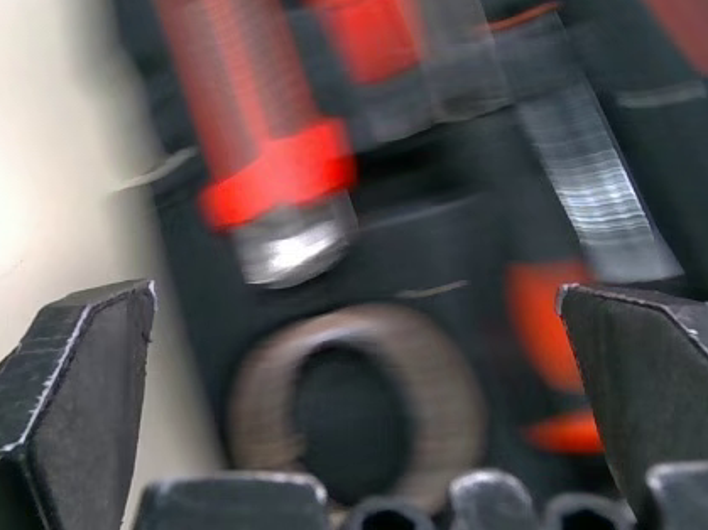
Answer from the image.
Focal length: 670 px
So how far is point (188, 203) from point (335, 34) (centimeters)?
7.0cm
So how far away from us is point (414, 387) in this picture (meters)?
0.171m
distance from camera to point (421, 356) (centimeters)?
17.3cm
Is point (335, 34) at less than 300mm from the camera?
yes
